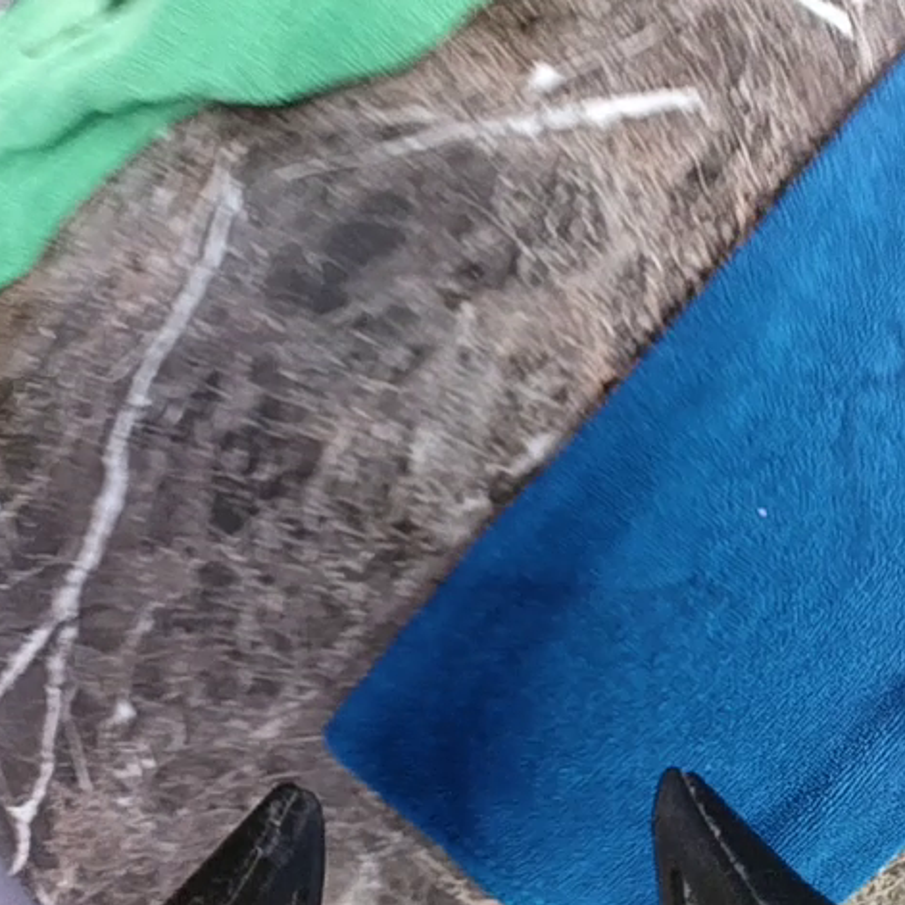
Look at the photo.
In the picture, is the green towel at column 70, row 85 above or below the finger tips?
above
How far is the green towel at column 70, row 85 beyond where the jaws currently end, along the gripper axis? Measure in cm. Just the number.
12.3
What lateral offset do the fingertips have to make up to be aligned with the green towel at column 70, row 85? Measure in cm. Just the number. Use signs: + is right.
-12.6
